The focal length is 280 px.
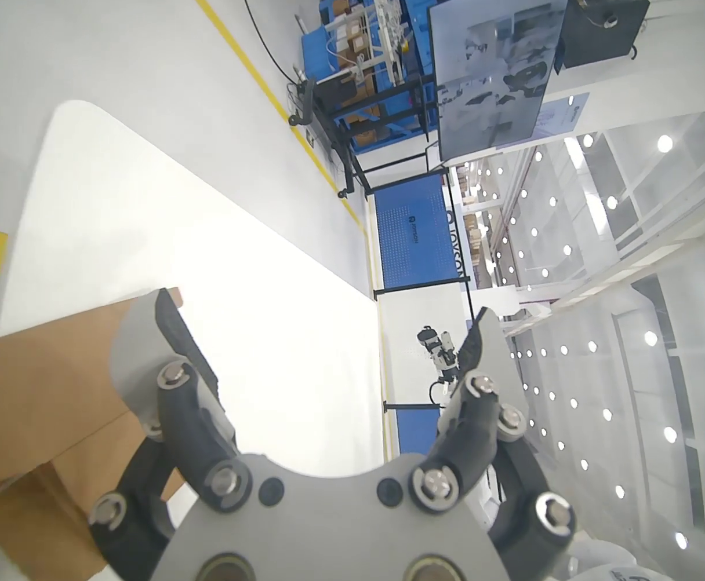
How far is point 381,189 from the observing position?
408.7cm

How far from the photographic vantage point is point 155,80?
933mm

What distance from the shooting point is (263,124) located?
5.347 feet

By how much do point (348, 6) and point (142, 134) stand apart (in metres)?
3.649

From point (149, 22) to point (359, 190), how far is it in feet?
9.769

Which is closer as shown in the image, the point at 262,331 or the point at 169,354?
the point at 169,354

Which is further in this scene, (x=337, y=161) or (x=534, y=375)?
(x=534, y=375)

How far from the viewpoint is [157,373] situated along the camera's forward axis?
2.95 inches

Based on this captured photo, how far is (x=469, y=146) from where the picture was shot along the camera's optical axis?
9.101ft

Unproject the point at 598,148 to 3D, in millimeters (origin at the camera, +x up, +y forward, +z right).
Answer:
(2015, 3915, 3495)

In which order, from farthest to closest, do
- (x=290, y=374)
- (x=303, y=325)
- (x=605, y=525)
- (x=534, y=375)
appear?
(x=534, y=375)
(x=605, y=525)
(x=303, y=325)
(x=290, y=374)

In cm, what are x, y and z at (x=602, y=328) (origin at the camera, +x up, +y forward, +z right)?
(-63.3, 470.6, 422.5)

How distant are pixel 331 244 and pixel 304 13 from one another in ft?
7.962

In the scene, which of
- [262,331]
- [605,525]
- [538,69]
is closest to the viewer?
[262,331]

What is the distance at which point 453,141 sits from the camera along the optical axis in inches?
105.42

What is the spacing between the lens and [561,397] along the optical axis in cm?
579.5

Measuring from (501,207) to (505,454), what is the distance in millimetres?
6646

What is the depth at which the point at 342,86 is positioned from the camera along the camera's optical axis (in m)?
2.059

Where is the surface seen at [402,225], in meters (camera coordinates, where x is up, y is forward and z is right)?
(0.880, 3.832, 0.678)

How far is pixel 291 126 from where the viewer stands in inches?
79.49

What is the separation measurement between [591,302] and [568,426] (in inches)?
105.38

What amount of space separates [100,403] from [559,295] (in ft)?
20.257

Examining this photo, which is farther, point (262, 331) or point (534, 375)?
point (534, 375)
